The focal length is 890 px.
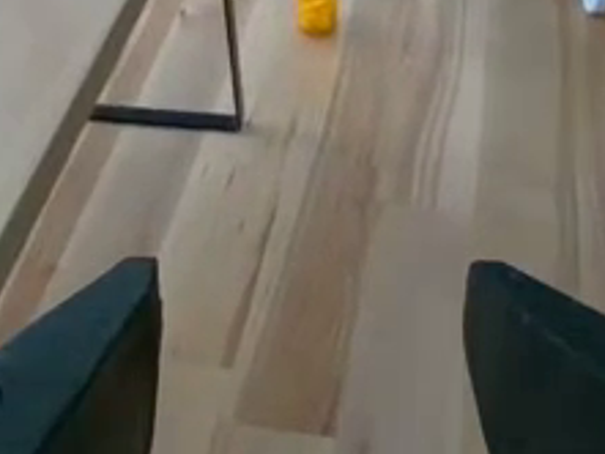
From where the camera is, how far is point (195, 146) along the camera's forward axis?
434 mm

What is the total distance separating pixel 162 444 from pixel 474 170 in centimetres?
18.8

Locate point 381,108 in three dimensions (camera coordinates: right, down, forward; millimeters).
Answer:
(39, -60, 445)

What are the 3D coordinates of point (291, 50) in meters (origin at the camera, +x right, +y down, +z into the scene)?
(-0.006, -0.097, 0.481)

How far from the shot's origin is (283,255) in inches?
15.19

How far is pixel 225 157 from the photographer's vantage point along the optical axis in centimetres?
42.8

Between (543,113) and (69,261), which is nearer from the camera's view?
(69,261)

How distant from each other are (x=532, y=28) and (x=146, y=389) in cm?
43.2

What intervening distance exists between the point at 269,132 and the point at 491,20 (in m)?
0.147

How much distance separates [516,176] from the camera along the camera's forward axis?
41.0 cm

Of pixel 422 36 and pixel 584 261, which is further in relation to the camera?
pixel 422 36

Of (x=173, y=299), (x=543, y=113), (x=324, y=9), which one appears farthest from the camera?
(x=324, y=9)

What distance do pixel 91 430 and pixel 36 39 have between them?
210mm

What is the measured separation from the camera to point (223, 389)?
0.344 metres

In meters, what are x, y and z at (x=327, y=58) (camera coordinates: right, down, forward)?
(0.013, -0.091, 0.475)

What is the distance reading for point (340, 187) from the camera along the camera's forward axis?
0.412m

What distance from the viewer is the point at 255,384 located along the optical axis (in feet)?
1.132

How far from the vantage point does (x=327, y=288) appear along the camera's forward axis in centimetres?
37.3

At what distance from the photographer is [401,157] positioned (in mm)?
422

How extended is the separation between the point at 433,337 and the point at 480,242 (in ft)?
0.176

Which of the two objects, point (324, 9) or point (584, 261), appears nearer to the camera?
point (584, 261)

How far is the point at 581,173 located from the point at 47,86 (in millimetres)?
259

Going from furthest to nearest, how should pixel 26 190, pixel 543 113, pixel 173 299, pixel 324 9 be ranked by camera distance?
pixel 324 9 → pixel 543 113 → pixel 173 299 → pixel 26 190
